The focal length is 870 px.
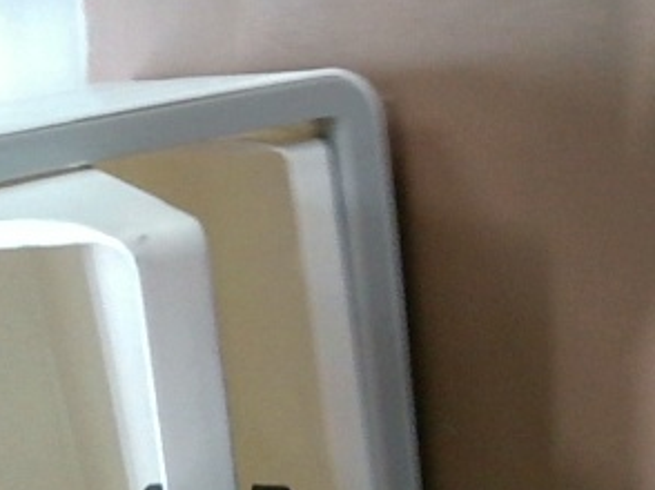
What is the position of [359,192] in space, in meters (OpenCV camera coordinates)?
(0.009, -0.015, 0.243)

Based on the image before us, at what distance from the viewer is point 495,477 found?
236mm

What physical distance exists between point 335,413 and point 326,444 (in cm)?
1.1

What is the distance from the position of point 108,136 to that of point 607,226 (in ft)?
0.380

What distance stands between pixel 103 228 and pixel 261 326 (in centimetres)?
11.1

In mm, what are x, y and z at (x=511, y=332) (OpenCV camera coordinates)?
(45, 22, 216)

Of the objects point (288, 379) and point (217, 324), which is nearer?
point (217, 324)

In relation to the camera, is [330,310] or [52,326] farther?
[330,310]

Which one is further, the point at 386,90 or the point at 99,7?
the point at 99,7

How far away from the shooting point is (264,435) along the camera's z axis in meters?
0.252

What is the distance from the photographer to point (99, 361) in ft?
0.757

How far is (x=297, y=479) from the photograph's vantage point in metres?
0.258

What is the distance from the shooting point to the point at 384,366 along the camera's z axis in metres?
0.256

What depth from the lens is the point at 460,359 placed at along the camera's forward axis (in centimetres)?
24.1

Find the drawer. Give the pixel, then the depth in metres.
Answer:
(186,346), 0.140 metres

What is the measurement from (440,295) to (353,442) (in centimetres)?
5.2

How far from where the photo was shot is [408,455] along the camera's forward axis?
264 millimetres

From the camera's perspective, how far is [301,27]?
0.294 metres
